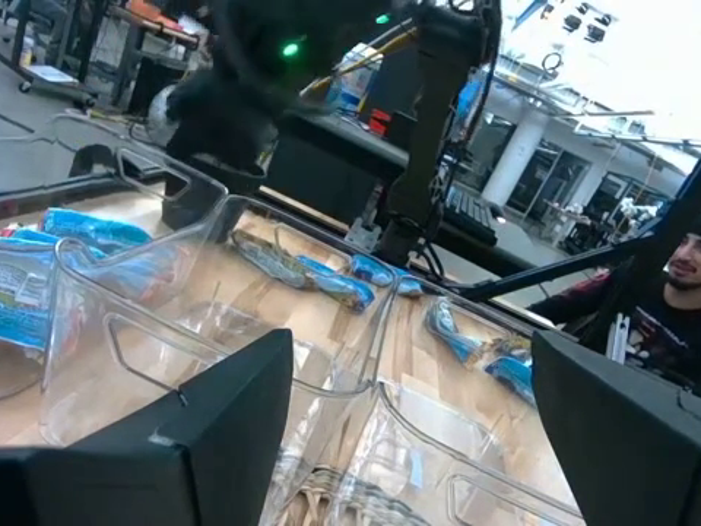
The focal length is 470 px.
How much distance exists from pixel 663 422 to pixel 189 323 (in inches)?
15.22

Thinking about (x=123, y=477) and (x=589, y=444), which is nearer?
(x=123, y=477)

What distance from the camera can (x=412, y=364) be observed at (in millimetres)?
518

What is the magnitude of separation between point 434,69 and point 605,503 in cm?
55.7

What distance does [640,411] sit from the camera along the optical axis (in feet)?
0.219

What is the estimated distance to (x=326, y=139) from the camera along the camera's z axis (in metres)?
1.034

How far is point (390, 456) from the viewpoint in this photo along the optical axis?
35.3 cm

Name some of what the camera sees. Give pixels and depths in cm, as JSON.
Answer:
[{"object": "person", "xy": [688, 292], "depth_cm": 135.8}]

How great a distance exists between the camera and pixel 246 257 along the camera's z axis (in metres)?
0.561

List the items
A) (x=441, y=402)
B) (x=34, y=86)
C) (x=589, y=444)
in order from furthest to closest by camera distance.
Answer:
1. (x=34, y=86)
2. (x=441, y=402)
3. (x=589, y=444)

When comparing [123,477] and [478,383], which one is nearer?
[123,477]

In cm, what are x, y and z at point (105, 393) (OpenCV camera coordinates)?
(-15.1, 8.1, 29.6)

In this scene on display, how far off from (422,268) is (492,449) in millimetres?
389

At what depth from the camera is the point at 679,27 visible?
3.533 meters

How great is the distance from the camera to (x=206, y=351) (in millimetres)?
338

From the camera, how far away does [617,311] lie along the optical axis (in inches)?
28.52

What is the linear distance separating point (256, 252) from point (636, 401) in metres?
0.532

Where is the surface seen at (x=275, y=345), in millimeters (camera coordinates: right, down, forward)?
(-15, 17, 96)
